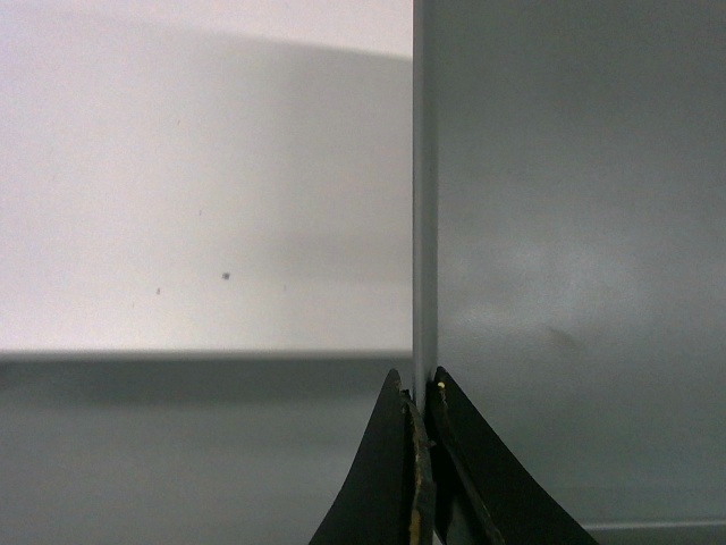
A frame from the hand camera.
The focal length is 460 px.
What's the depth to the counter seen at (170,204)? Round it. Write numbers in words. Nine inches
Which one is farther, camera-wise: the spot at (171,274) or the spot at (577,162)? The spot at (171,274)
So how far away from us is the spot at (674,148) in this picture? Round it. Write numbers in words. Five inches
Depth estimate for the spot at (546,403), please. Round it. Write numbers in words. Four inches
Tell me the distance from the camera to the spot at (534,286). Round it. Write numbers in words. Four inches
